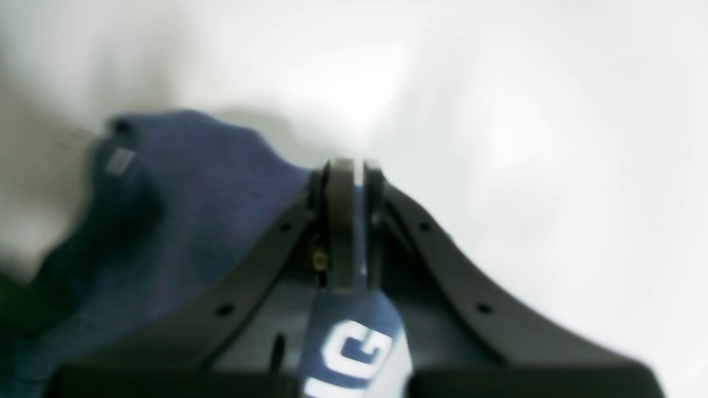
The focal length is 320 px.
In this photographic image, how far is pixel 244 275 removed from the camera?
0.224 ft

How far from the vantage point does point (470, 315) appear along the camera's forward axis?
0.06 m

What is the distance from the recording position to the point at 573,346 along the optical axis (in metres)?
0.05

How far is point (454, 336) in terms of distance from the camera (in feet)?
0.20

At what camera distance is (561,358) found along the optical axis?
0.05 meters

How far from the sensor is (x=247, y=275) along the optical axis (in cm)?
6.8

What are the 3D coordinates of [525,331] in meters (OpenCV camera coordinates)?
(0.029, 0.023, 0.053)

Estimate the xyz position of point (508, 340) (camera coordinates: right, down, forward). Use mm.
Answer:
(25, 23, 51)

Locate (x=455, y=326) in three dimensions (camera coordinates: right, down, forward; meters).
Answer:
(0.019, 0.024, 0.060)

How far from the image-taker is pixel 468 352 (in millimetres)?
57

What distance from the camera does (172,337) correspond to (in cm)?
5.3

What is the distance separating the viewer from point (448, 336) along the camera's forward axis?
0.211 feet
